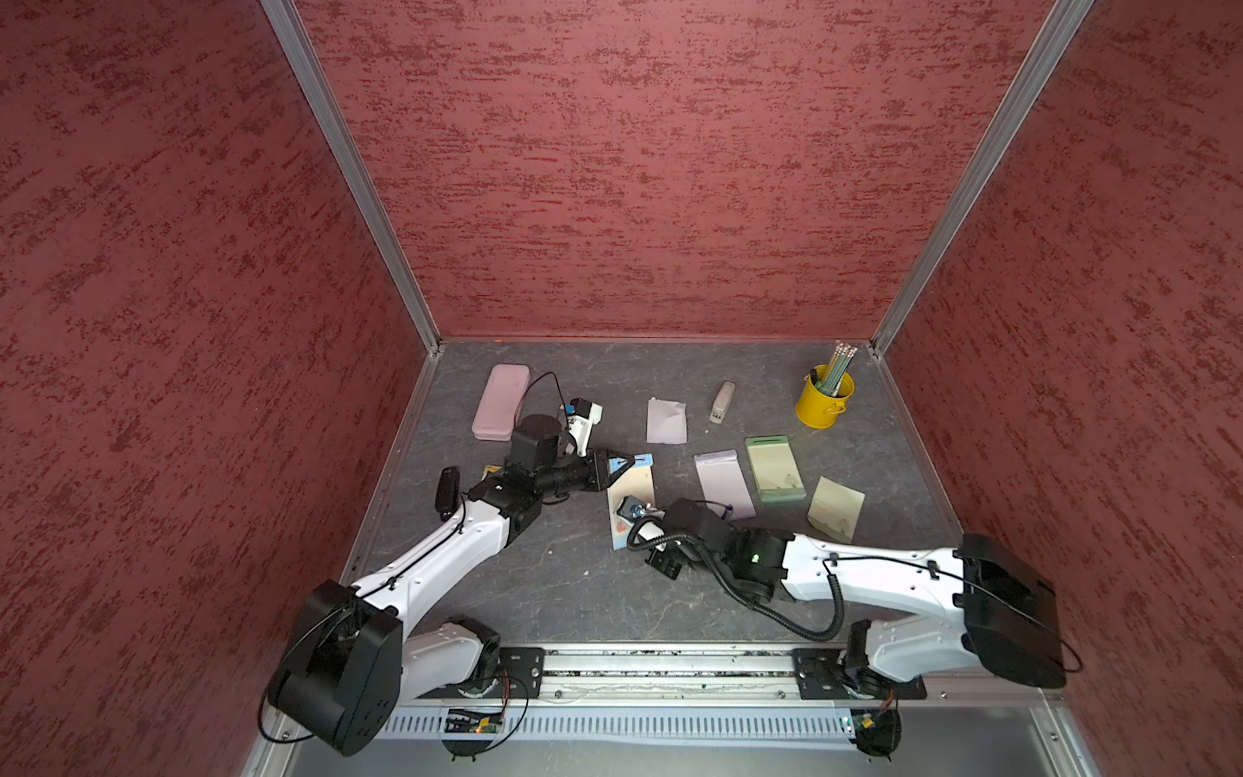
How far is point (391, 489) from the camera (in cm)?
98.8
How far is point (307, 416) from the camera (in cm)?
80.1
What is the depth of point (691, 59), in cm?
76.2
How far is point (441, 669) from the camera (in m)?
0.571
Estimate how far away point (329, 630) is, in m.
0.447
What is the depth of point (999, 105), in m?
0.829
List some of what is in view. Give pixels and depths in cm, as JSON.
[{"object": "bundle of pencils", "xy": [841, 355], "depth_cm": 97.9}, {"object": "yellow pencil cup", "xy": [816, 409], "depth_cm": 101.8}]
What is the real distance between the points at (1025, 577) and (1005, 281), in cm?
62.4
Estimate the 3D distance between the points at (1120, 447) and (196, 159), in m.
1.294
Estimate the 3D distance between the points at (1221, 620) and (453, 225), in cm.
132.0
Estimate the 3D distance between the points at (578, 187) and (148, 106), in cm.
60.0
